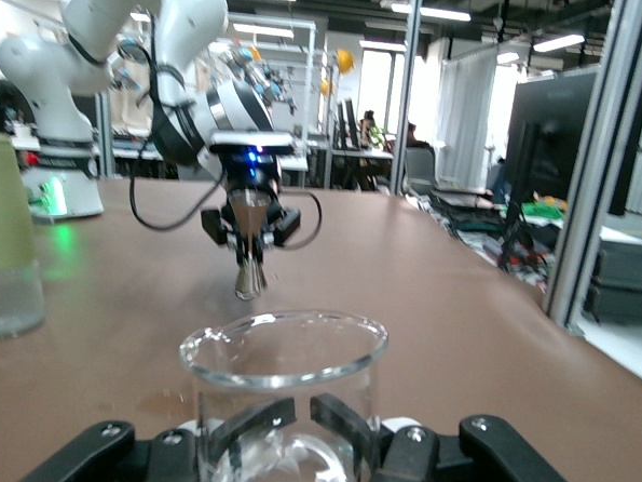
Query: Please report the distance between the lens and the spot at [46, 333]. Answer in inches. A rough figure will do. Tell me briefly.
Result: The spot at [46, 333] is at a depth of 20 inches.
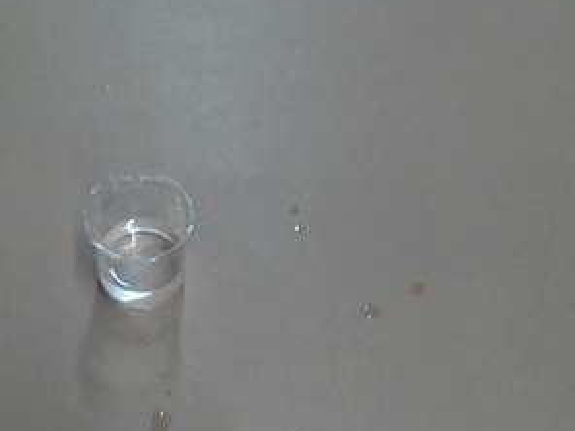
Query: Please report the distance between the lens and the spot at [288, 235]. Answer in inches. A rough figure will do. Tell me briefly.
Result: The spot at [288, 235] is at a depth of 17 inches.
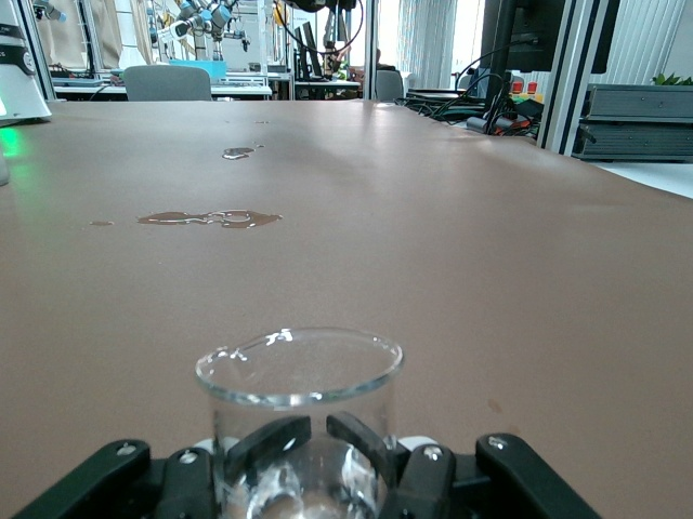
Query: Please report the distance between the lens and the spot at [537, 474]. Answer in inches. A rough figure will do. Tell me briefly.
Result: The spot at [537, 474] is at a depth of 4 inches.
